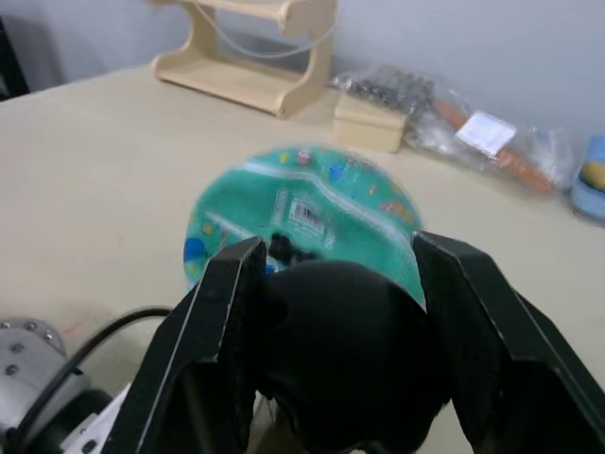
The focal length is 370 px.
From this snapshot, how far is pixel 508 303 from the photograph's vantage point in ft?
0.204

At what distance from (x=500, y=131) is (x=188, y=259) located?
440 millimetres

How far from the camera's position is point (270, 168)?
25.9cm

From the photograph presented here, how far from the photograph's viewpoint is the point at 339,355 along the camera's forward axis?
2.72 inches

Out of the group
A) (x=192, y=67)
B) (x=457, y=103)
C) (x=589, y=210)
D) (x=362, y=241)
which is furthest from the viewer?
(x=192, y=67)

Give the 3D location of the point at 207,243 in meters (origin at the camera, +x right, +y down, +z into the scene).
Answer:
(-0.071, 0.015, 0.275)

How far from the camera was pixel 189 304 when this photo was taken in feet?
0.214

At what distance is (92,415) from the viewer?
188 mm

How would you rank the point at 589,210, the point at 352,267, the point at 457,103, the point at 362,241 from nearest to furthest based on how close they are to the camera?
the point at 352,267, the point at 362,241, the point at 589,210, the point at 457,103

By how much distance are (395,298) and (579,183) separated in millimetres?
523

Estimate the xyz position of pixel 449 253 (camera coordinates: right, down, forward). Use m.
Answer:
(0.030, 0.006, 0.074)

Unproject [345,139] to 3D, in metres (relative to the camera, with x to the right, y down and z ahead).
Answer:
(0.064, -0.127, 0.556)

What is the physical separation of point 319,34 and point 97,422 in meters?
0.615

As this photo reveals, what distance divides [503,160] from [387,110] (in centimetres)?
17.6

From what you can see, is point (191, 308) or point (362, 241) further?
point (362, 241)

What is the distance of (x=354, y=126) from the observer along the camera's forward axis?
0.543m

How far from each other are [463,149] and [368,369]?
517 millimetres

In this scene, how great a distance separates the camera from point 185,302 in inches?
2.58

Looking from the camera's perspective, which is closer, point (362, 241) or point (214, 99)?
point (362, 241)

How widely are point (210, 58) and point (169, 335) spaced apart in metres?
0.823

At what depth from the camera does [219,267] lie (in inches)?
2.85

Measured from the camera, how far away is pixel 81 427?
180 millimetres
